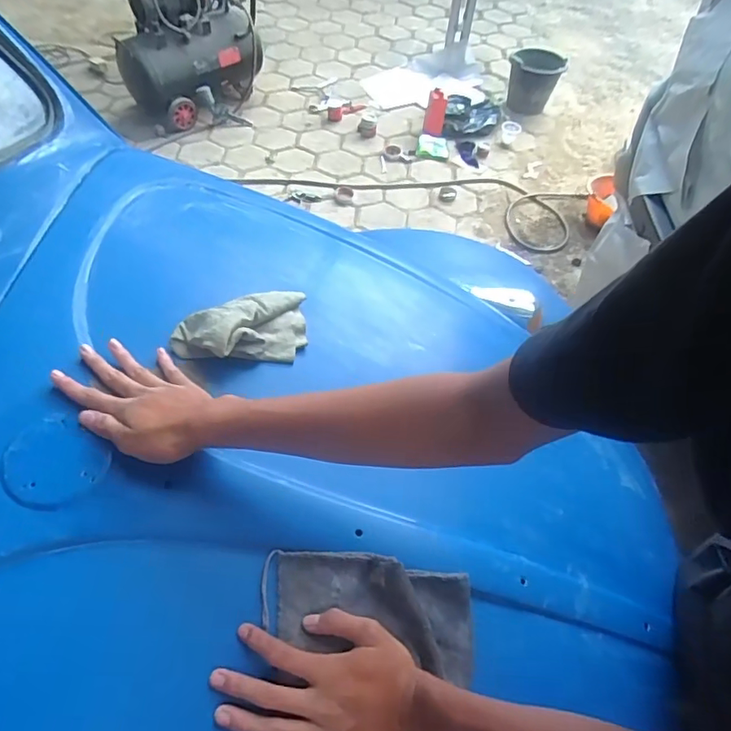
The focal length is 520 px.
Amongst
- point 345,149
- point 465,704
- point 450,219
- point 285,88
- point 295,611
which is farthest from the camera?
point 285,88

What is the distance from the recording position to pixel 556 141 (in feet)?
7.84

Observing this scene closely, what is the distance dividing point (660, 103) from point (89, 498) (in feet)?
4.92

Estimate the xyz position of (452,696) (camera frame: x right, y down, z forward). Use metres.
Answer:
(0.064, 0.246, 0.390)

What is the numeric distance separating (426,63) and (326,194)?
1.01 metres

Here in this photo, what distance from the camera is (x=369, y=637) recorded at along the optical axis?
44.1 cm

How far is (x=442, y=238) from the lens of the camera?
1069 mm

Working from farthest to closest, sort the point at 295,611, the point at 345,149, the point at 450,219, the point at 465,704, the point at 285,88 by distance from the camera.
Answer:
1. the point at 285,88
2. the point at 345,149
3. the point at 450,219
4. the point at 295,611
5. the point at 465,704

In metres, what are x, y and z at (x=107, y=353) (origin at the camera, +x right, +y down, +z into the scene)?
(-0.266, -0.012, 0.543)

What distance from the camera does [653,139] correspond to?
134.6 cm

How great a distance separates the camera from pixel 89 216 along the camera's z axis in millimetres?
671

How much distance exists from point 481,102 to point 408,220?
2.667ft

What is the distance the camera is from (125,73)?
2145mm

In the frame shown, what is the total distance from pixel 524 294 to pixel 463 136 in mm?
1658

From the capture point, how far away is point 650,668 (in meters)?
0.58

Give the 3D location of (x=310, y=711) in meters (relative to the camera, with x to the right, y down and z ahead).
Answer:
(-0.042, 0.265, 0.401)

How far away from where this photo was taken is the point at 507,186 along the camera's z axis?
216.7cm

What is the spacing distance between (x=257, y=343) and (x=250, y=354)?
15 mm

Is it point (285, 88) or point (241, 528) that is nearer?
point (241, 528)

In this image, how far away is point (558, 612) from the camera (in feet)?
1.79

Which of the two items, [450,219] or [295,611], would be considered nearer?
[295,611]

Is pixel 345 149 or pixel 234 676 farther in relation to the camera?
pixel 345 149

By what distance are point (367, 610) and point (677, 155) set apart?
1.26m
